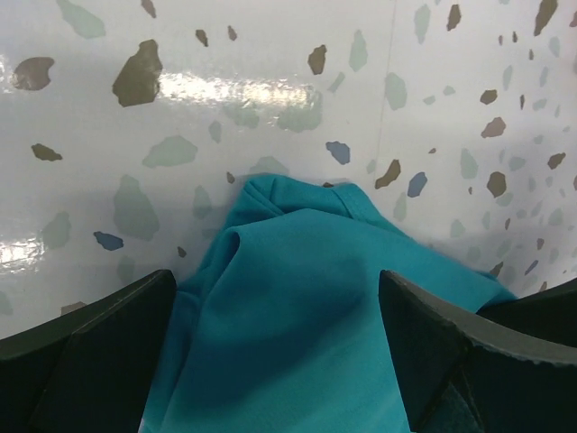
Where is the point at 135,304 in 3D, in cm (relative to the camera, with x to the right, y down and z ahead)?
(-5.0, 2.7, 11.0)

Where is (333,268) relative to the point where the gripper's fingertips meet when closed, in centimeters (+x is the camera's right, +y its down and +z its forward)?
(2.5, -0.3, 0.8)

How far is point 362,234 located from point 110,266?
0.110 m

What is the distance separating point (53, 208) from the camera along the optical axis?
4.96 inches

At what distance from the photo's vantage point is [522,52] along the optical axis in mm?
205

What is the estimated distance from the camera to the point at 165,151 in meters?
0.137

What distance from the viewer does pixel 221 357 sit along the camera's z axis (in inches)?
5.70

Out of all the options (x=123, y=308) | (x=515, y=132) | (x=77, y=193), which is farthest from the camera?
(x=515, y=132)

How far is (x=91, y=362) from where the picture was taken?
86mm

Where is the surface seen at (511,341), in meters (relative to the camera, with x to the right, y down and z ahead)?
(0.047, 0.026, 0.074)

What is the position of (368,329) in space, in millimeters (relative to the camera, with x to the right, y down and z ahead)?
(35, 52, 167)

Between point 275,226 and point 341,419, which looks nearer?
point 275,226

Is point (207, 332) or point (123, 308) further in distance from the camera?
point (207, 332)

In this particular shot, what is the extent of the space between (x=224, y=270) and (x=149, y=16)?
0.098m

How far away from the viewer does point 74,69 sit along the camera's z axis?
0.117 metres

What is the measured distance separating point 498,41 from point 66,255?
23.9 cm

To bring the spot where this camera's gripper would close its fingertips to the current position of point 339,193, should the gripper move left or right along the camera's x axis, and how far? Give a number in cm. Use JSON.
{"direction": "right", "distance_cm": 3.0}

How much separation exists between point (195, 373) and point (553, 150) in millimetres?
270

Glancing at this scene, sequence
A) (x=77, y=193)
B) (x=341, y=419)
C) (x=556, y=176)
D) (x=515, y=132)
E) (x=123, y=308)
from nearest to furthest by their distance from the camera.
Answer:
(x=123, y=308)
(x=77, y=193)
(x=341, y=419)
(x=515, y=132)
(x=556, y=176)

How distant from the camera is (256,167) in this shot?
0.155 m

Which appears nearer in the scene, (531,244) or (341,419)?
(341,419)

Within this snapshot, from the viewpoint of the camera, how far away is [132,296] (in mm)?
110

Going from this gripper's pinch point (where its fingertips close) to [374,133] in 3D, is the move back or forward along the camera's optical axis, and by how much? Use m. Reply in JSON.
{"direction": "forward", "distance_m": 0.028}

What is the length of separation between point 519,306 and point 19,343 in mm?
259

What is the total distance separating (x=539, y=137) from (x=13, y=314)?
304 millimetres

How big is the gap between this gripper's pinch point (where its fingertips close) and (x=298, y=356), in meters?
0.039

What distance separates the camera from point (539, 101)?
22.4 centimetres
